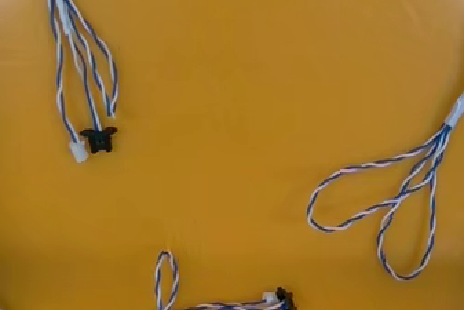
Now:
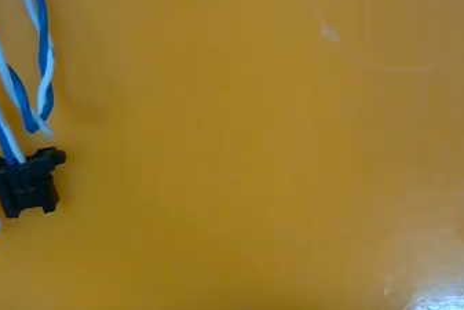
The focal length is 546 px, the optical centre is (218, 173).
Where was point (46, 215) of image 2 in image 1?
[107, 154]
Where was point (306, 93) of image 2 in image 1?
[213, 111]
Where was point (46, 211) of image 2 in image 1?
[107, 151]
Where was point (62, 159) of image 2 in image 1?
[115, 130]
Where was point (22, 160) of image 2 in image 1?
[100, 130]
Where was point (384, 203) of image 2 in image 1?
[246, 160]
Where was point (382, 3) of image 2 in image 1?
[242, 79]
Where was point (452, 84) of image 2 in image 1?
[271, 112]
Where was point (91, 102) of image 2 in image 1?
[130, 109]
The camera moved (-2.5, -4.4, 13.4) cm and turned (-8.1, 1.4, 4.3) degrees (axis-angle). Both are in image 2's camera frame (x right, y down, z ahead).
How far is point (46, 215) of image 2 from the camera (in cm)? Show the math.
In image 1: (107, 154)
Lens distortion: small
Without the rotation = (107, 154) rotated by (8.1, -1.4, -4.3) degrees = (87, 85)
Shift in y = 85 - 215 = -130 px
Pixels from centre = 85 - 173 = -88 px
Depth = (focal length * move down - pixels from centre * move ahead) / shift = (546 * (-4.4) - (-88) * 13.4) / (-130) = (-2402.4 - (-1179.2)) / (-130) = -1223.2 / (-130) = 9.4 cm
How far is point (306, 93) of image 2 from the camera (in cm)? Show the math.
In image 1: (213, 111)
Lens distortion: small
Without the rotation = (213, 111) rotated by (8.1, -1.4, -4.3) degrees = (192, 32)
Shift in x = 192 - 306 = -114 px
Pixels from centre = 192 - 218 = -26 px
Depth = (focal length * move right - pixels from centre * move ahead) / shift = (546 * (-2.5) - (-26) * 13.4) / (-114) = (-1365 - (-348.4)) / (-114) = -1016.6 / (-114) = 8.9 cm
